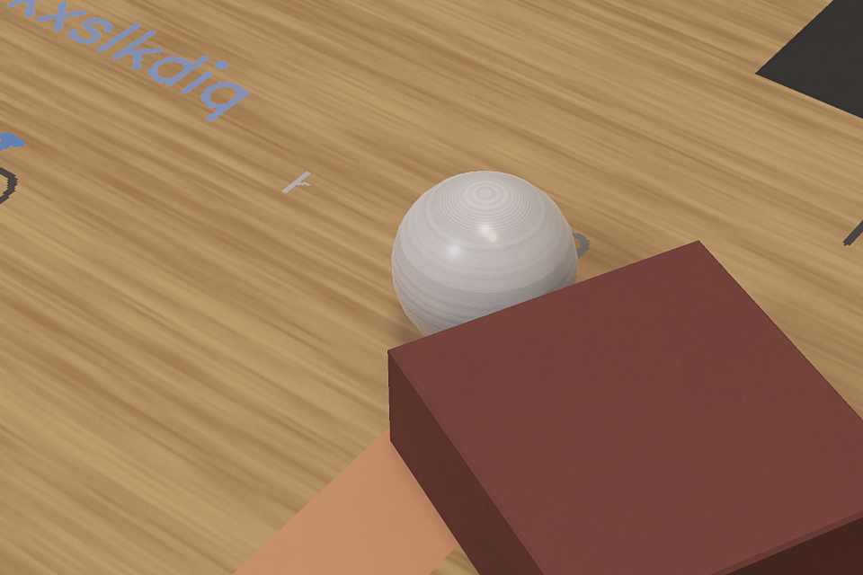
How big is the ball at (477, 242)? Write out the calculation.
Real span ≈ 3.8 cm
Endpoints: (392, 273), (561, 213)
Span in the image = √((561 - 392)² + (273 - 213)²) = 179 px
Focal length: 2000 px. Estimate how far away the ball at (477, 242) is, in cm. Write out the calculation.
Depth = focal length × real span / span in the image = 2000 × 3.8 / 179 = 42.5 cm
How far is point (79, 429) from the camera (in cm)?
42.0
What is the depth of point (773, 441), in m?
0.379
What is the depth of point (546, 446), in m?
0.378
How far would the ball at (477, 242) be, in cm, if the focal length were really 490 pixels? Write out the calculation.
Depth = focal length × real span / span in the image = 490 × 3.8 / 179 = 10.4 cm
